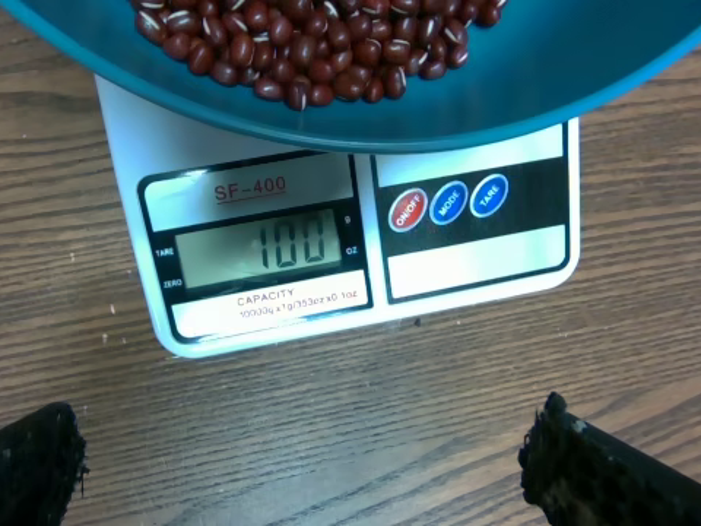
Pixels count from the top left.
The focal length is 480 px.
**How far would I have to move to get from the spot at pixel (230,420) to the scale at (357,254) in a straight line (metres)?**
Roughly 0.080 metres in a straight line.

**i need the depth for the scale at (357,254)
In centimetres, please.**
About 16.1 centimetres from the camera.

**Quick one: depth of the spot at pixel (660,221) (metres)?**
I'd estimate 0.199 metres.

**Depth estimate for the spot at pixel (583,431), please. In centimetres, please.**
About 8.6 centimetres.

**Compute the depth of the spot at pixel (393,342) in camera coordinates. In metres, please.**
Close to 0.184 metres.

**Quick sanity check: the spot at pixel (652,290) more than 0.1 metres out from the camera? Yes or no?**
yes

